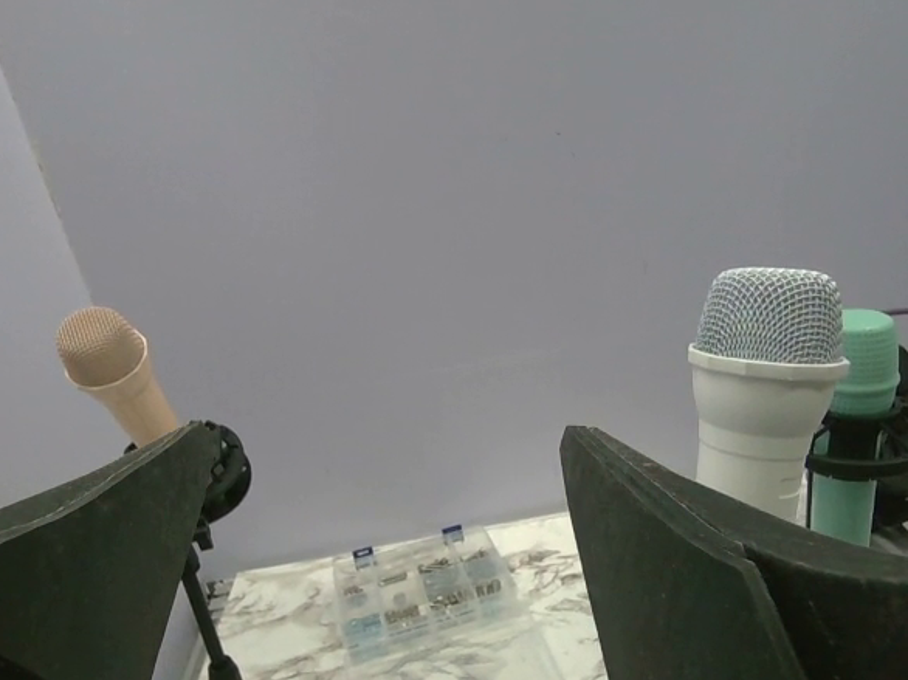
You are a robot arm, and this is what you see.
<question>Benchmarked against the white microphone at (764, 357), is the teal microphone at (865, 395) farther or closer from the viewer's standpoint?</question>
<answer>farther</answer>
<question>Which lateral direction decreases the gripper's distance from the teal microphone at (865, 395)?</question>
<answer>right</answer>
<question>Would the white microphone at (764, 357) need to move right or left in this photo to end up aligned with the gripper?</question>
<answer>left</answer>
